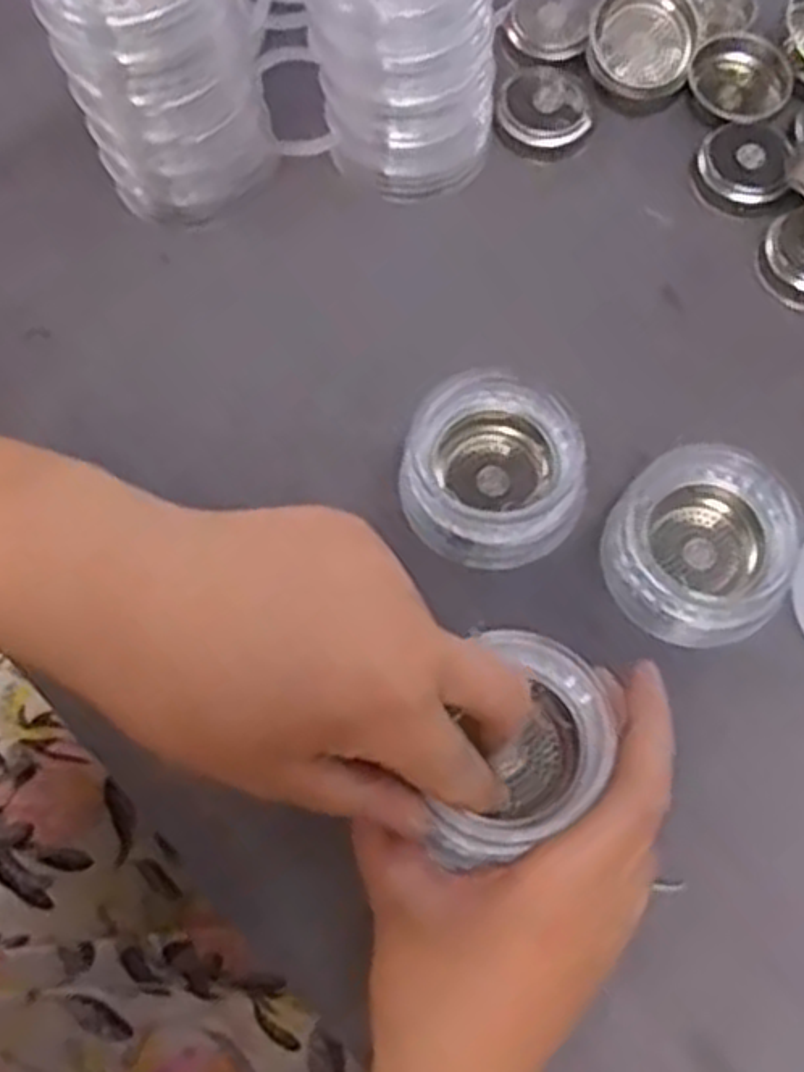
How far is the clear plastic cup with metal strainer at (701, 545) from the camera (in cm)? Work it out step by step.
Opposite edges: (703, 442), (703, 649)
True size ≈ 7.4 cm
Size in pixels = 649 - 442 = 207 px
Focal length ≈ 1110 px
Depth = focal length * true size / size in pixels = 1110 * 7.4 / 207 = 39.7 cm
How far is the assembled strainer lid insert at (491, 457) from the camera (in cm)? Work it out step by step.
Opposite edges: (491, 368), (491, 570)
True size ≈ 7.3 cm
Size in pixels = 570 - 368 = 202 px
Depth = focal length * true size / size in pixels = 1110 * 7.3 / 202 = 40.1 cm
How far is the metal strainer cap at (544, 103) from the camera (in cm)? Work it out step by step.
Opposite edges: (494, 109), (592, 109)
True size ≈ 4.2 cm
Size in pixels = 592 - 494 = 98 px
Depth = focal length * true size / size in pixels = 1110 * 4.2 / 98 = 47.6 cm
